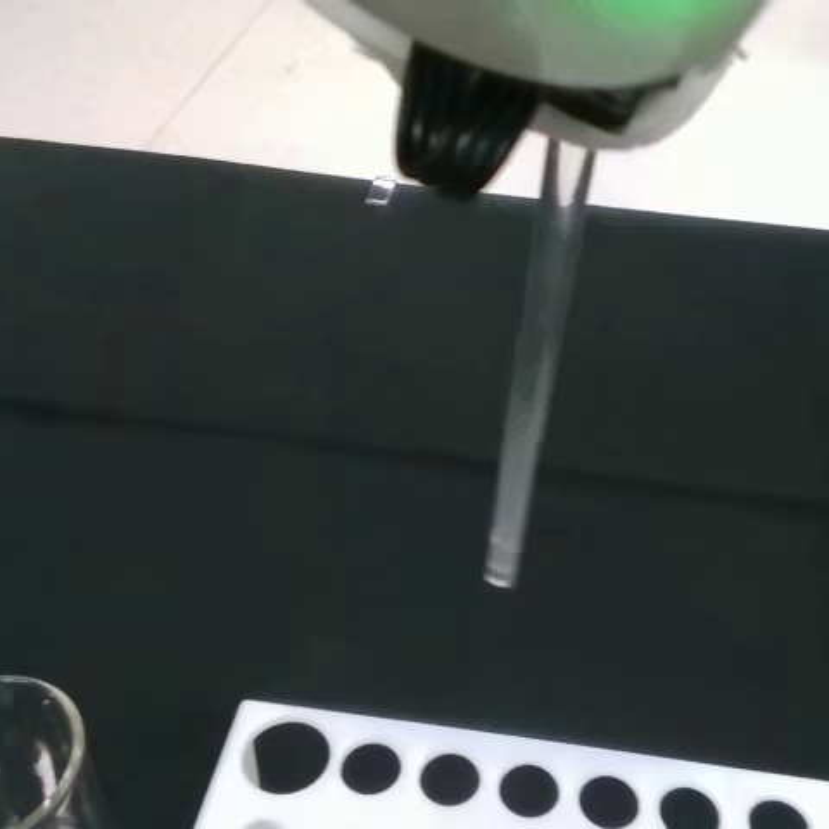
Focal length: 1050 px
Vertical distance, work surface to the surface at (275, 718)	9 centimetres
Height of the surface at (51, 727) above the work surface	8 centimetres
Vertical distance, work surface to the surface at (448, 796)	8 centimetres
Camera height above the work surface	43 centimetres
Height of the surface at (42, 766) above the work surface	5 centimetres
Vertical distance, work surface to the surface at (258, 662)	0 centimetres
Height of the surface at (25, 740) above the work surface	7 centimetres
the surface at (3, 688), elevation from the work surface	9 centimetres
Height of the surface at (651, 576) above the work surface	0 centimetres
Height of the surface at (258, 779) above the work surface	8 centimetres
